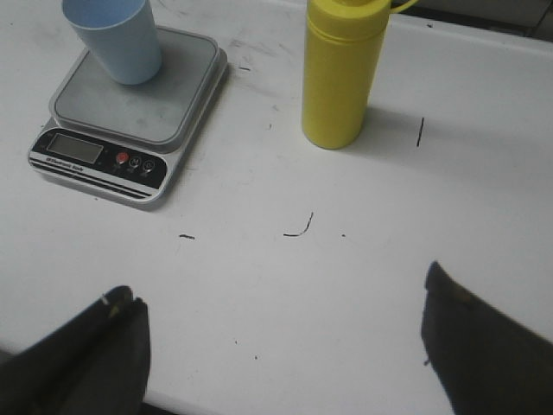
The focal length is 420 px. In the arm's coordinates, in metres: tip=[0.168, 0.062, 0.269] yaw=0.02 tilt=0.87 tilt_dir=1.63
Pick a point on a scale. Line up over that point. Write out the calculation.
Scale: at (114, 142)
Where the gripper would land: (300, 396)
Gap right in the picture ~ -0.176 m
Gap up in the picture ~ 0.234 m
Picture right, in the arm's axes = (cos(yaw), sin(yaw)) = (cos(0.02), sin(0.02)) = (1.000, 0.020)
Picture up, in the arm's axes = (-sin(yaw), cos(yaw)) = (-0.020, 1.000)
Move = gap right * picture right + gap up * picture up = -0.176 * (1.000, 0.020) + 0.234 * (-0.020, 1.000) = (-0.181, 0.230) m
Target = tip + move = (0.168, 0.062) + (-0.181, 0.230) = (-0.013, 0.292) m
Length of the move = sqrt((-0.181)**2 + 0.230**2) = 0.293 m
Lined up already (within 0.02 m)? 0.293 >= 0.02, so no
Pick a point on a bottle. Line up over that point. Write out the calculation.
Bottle: at (346, 29)
Where the gripper would land: (300, 396)
Gap right in the picture ~ 0.047 m
Gap up in the picture ~ 0.228 m
Picture right, in the arm's axes = (cos(yaw), sin(yaw)) = (cos(0.02), sin(0.02)) = (1.000, 0.020)
Picture up, in the arm's axes = (-sin(yaw), cos(yaw)) = (-0.020, 1.000)
Move = gap right * picture right + gap up * picture up = 0.047 * (1.000, 0.020) + 0.228 * (-0.020, 1.000) = (0.042, 0.229) m
Target = tip + move = (0.168, 0.062) + (0.042, 0.229) = (0.210, 0.291) m
Length of the move = sqrt(0.042**2 + 0.229**2) = 0.233 m
Lined up already (within 0.02 m)? 0.233 >= 0.02, so no
